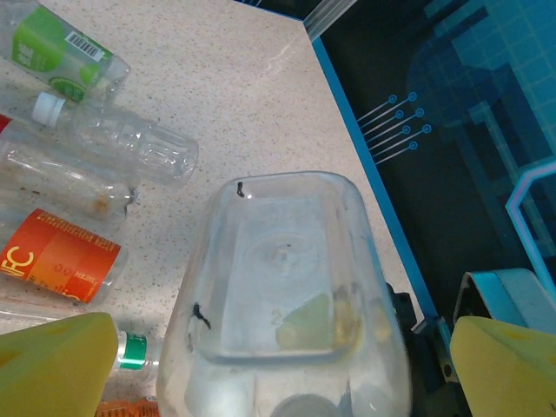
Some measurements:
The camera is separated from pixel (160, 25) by 49.7 cm.
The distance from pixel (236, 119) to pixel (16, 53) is 27.9 cm.
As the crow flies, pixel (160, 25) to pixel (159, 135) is 23.3 cm.
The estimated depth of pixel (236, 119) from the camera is 53.2 cm.
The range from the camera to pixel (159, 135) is 37.0 cm.
